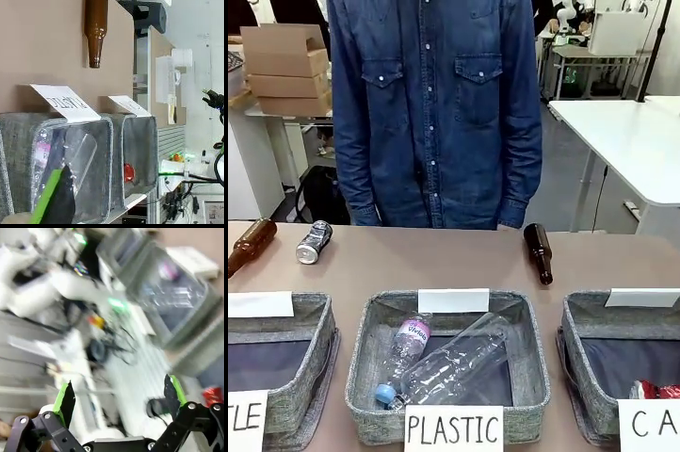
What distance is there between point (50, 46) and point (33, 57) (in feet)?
0.21

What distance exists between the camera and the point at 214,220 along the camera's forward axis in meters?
2.62

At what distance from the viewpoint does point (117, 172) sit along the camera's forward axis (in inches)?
31.78

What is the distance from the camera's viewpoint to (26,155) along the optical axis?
48.7 centimetres

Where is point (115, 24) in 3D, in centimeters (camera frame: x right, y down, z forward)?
(0.8, -25.5, 102.7)

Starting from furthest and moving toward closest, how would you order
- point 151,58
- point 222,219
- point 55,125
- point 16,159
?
point 222,219, point 151,58, point 55,125, point 16,159

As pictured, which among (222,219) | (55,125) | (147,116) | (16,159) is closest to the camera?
(16,159)

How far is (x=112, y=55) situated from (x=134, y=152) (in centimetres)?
29.9

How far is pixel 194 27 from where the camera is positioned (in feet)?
12.08

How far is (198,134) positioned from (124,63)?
102.78 inches

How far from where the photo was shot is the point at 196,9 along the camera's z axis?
12.049ft

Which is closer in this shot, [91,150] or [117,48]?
[91,150]

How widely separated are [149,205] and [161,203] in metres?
0.10

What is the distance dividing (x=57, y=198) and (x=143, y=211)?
2.10m

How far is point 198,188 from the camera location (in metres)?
2.74

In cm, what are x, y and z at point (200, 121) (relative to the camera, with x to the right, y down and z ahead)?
(89.5, 10.0, 356.2)

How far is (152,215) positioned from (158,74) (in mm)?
864

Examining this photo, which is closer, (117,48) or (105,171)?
(105,171)

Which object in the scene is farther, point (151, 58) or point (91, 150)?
point (151, 58)

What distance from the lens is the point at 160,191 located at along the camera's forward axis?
2.09 m

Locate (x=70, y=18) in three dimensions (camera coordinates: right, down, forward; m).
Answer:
(-0.094, -0.208, 0.781)

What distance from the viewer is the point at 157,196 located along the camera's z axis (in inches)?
82.50

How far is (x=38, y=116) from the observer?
1.877 feet
